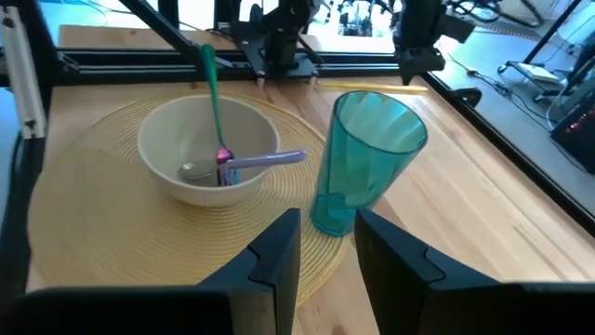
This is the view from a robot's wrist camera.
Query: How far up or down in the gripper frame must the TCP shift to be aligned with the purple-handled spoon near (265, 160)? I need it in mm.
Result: 47 mm down
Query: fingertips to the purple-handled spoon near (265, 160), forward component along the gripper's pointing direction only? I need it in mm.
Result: 201 mm
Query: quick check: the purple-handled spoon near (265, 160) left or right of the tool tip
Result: left
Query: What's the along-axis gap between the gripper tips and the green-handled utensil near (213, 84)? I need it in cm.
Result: 29.2 cm
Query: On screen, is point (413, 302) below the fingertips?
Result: yes
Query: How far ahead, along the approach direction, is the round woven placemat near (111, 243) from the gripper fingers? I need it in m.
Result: 0.158 m
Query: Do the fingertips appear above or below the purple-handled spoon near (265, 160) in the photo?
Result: below
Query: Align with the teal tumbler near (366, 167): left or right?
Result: right
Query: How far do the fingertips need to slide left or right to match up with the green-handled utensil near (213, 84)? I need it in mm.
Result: 123 mm to the left
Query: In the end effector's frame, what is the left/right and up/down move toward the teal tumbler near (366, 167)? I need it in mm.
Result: 45 mm to the right, then 37 mm down
